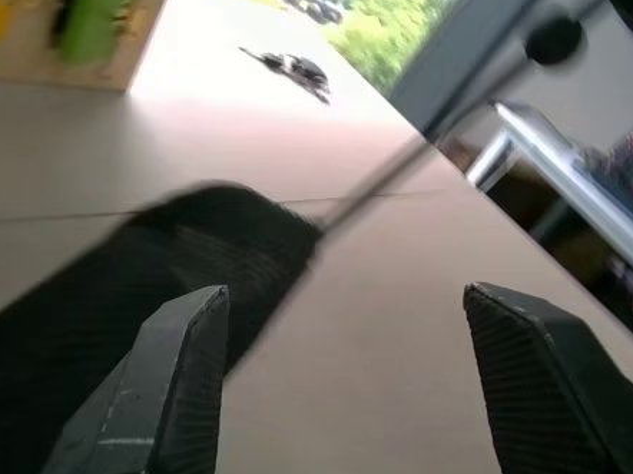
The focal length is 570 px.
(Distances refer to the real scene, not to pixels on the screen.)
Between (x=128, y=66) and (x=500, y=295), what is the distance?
32.5cm

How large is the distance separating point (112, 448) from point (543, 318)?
0.190 ft

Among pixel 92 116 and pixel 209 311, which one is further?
pixel 92 116

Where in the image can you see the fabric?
[35, 360]

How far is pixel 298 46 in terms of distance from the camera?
0.67m

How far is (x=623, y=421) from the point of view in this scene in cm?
6.4

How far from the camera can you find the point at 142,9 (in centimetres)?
33.3

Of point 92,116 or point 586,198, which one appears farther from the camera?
point 586,198

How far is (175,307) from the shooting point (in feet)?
0.28

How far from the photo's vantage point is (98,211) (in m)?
0.28

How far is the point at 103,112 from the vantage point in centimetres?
34.4

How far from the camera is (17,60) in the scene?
0.30 m

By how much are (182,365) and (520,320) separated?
1.87 inches

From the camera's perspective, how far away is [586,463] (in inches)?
2.50

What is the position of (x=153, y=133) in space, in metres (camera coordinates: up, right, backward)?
(0.065, -0.103, -0.358)

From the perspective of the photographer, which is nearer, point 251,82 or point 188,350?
point 188,350

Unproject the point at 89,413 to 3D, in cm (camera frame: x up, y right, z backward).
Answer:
(-2.0, -2.6, -6.3)

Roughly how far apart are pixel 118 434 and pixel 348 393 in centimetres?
22.5
